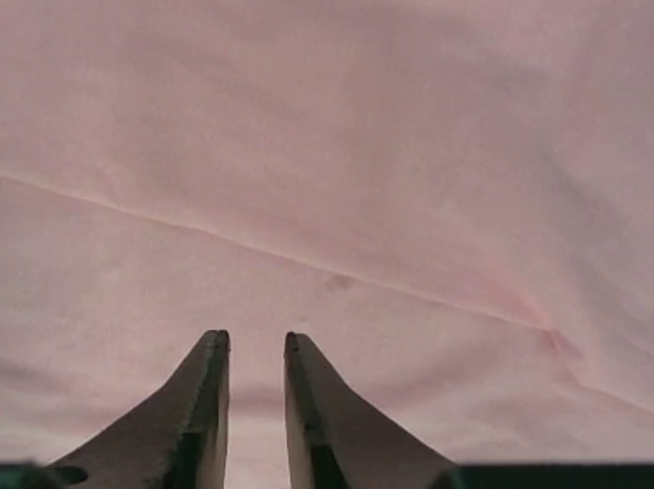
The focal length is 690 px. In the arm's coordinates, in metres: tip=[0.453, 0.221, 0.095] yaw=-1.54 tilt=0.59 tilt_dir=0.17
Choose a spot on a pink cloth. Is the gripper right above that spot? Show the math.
Pink cloth: at (448, 109)
Going straight down, the gripper lands at: (279, 249)
Offset right in the picture ≈ 0.051 m
Offset up in the picture ≈ 0.046 m
Picture right, in the arm's axes = (cos(yaw), sin(yaw)) = (cos(-1.54), sin(-1.54)) = (0.031, -1.000)
Picture up, in the arm's axes = (-sin(yaw), cos(yaw)) = (1.000, 0.031)
Move = offset right × picture right + offset up × picture up = 0.051 × (0.031, -1.000) + 0.046 × (1.000, 0.031) = (0.048, -0.050) m
Goal = tip + move = (0.453, 0.221) + (0.048, -0.050) = (0.501, 0.171) m
Length of the move = √(0.048² + (-0.050)²) = 0.069 m
Lined up (within 0.02 m)? 0.069 ≥ 0.02, so no
